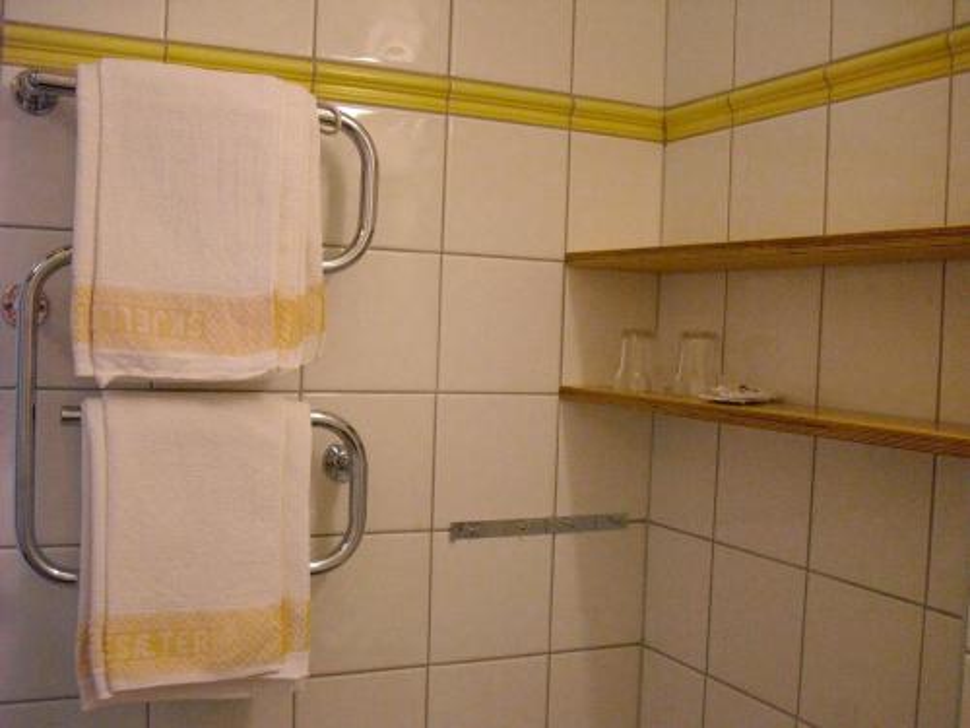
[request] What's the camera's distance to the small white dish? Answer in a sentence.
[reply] Relative to the camera, the small white dish sits at a depth of 6.4 ft.
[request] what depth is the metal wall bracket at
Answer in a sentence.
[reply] The camera depth at the metal wall bracket is 7.3 ft.
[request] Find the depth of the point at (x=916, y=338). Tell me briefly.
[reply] The depth of the point at (x=916, y=338) is 6.1 ft.
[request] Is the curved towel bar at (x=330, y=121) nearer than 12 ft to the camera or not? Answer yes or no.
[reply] yes
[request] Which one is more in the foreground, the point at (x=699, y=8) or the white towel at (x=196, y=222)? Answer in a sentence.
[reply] Of the point at (x=699, y=8) and the white towel at (x=196, y=222), the lower depth value goes to the white towel at (x=196, y=222).
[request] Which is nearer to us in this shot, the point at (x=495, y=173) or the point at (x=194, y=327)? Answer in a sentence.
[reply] In this photo, of the point at (x=495, y=173) and the point at (x=194, y=327), the one closer to the camera is the point at (x=194, y=327).
